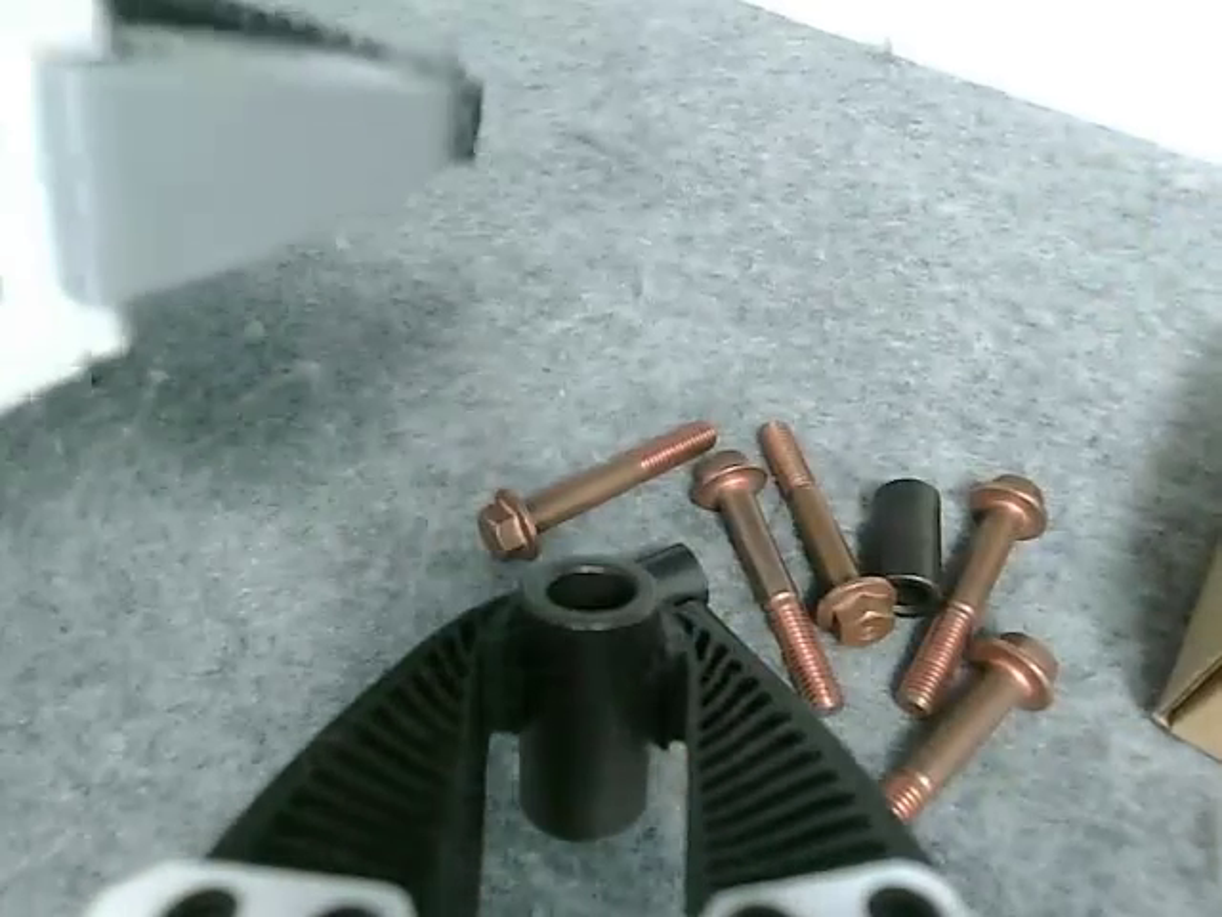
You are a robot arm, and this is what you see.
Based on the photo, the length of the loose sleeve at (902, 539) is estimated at 1.4 in.
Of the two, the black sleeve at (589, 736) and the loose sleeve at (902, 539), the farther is the loose sleeve.
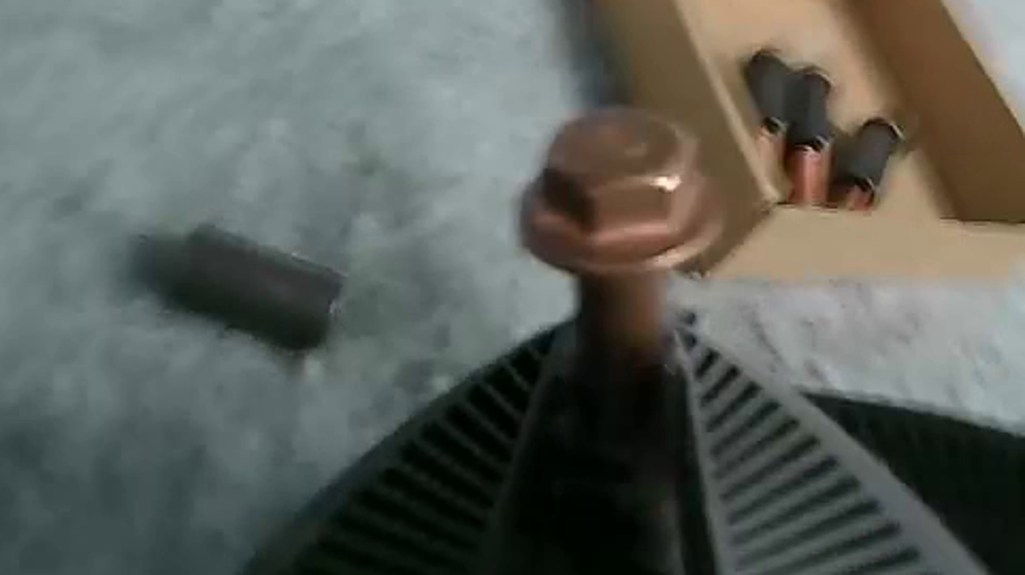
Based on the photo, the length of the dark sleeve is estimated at 1.8 in.
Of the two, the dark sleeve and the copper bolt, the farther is the dark sleeve.
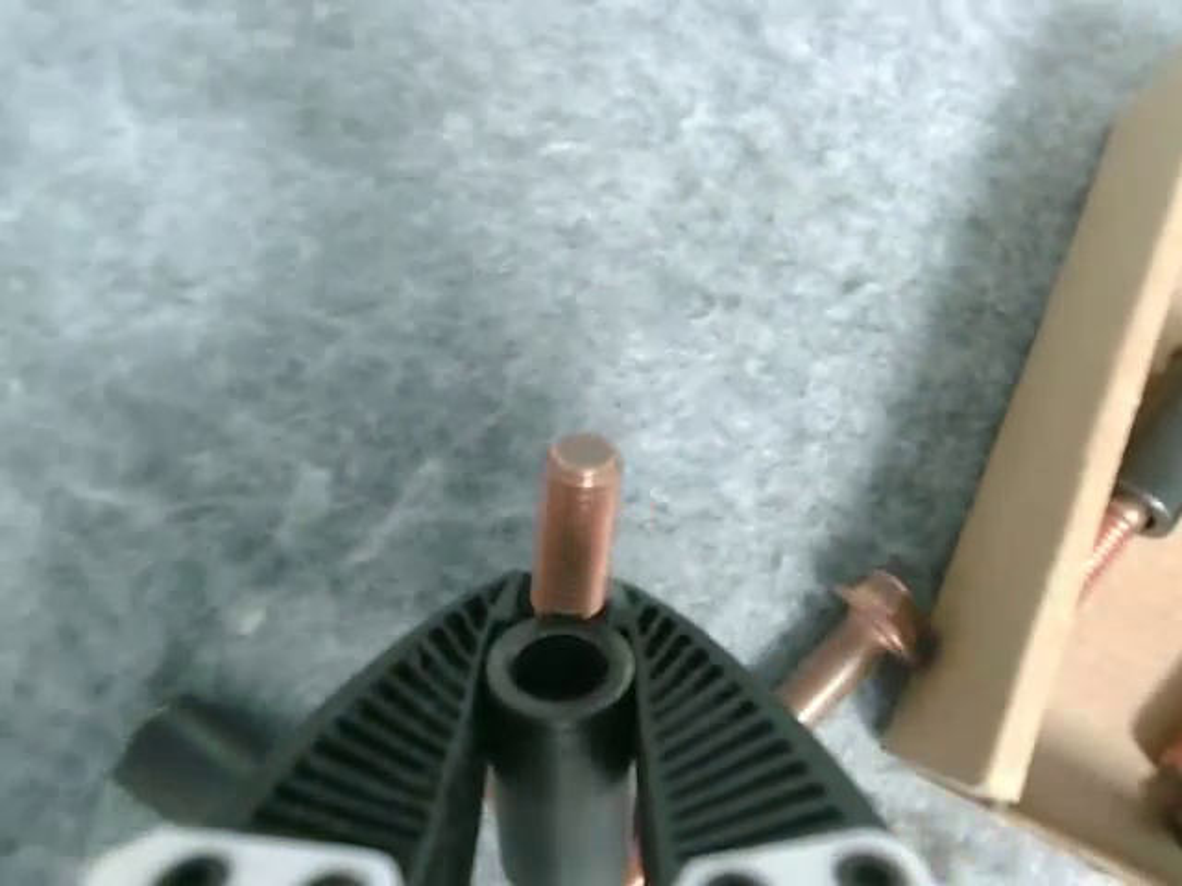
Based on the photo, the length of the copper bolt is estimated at 0.9 in.
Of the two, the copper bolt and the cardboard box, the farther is the cardboard box.
